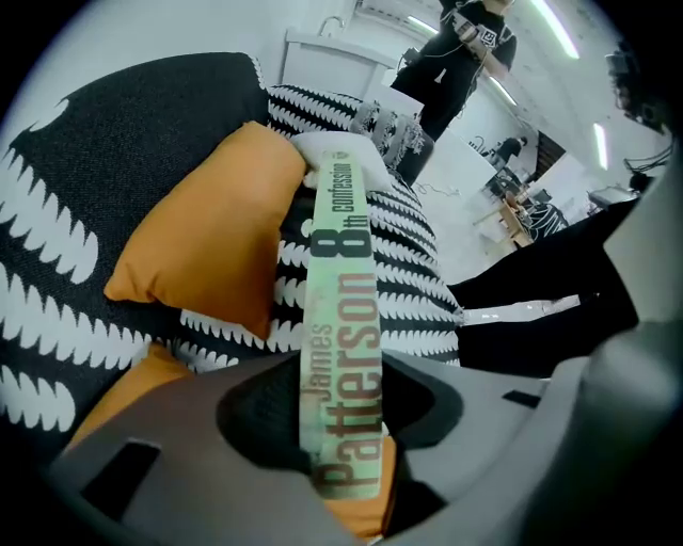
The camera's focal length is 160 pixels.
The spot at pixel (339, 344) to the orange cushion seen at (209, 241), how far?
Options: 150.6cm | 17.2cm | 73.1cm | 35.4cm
17.2cm
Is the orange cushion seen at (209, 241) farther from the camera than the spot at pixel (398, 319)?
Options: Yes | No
No
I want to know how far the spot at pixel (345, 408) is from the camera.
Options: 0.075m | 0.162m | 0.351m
0.075m
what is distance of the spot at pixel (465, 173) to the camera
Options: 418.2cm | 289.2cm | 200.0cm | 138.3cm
200.0cm
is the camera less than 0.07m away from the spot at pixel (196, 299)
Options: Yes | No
No
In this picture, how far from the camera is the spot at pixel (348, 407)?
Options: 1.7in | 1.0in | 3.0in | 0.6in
3.0in
